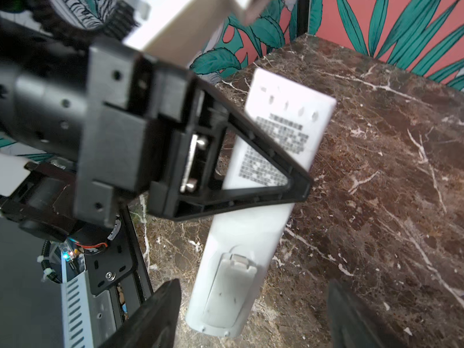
1. Is the grey cover at (231, 286) located right of the jaws in this frame?
A: No
B: Yes
A
2. Straight-line from the fingertips, is the remote control at (247, 238) further than 2.3 inches away?
A: No
B: Yes
A
3. If the camera-carrying gripper advances 0.54 inches, do the fingertips travel past the point even with the grey cover at (231, 286)?
A: No
B: Yes
A
